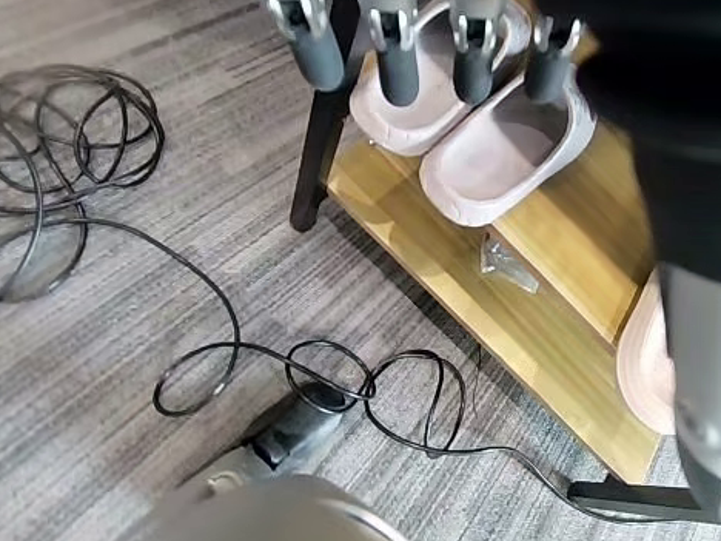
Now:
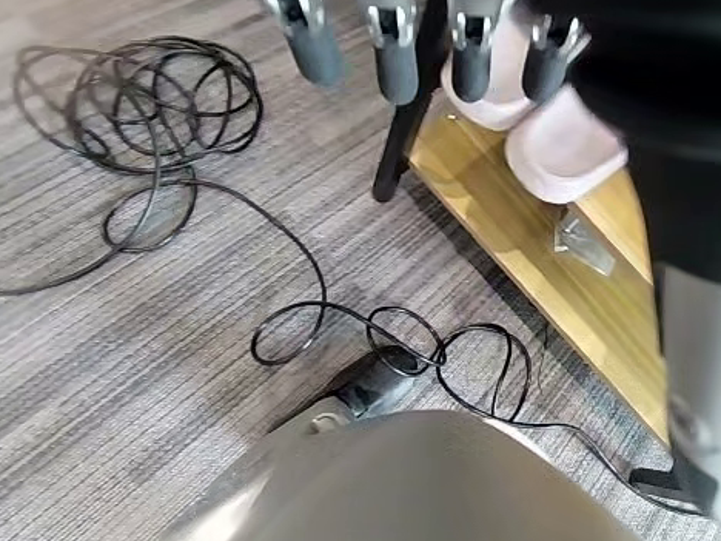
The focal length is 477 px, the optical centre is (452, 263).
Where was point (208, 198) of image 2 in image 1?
[101, 236]
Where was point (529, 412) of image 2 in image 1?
[464, 437]
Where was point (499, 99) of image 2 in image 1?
[408, 125]
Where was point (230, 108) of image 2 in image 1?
[126, 139]
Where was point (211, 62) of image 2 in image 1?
[104, 90]
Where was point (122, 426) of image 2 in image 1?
[4, 498]
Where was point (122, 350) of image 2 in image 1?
[2, 412]
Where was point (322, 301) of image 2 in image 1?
[235, 341]
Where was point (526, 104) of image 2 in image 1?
[440, 128]
